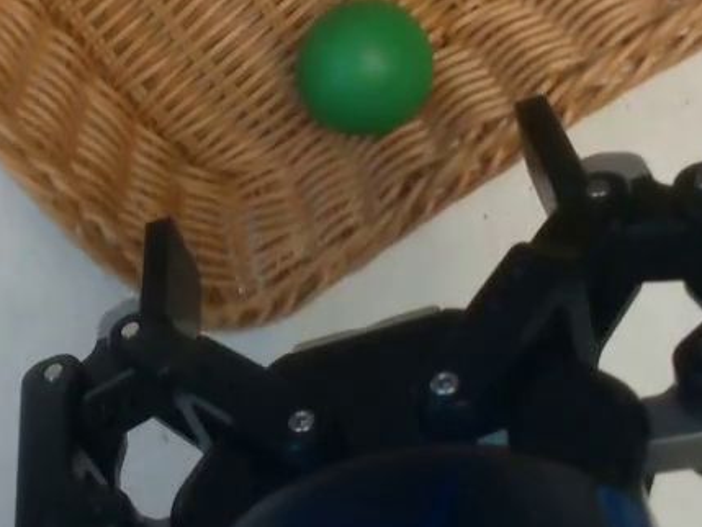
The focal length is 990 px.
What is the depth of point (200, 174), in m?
0.37
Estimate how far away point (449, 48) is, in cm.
33.7
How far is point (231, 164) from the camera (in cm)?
36.5
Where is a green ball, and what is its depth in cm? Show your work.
Location: (365, 54)
Endpoints: (298, 66), (432, 66)
Size in pixels = 432 - 298 = 134 px
Physical size ~ 4.3 cm
Depth = focal length * physical size / size in pixels = 990 * 4.3 / 134 = 31.8 cm
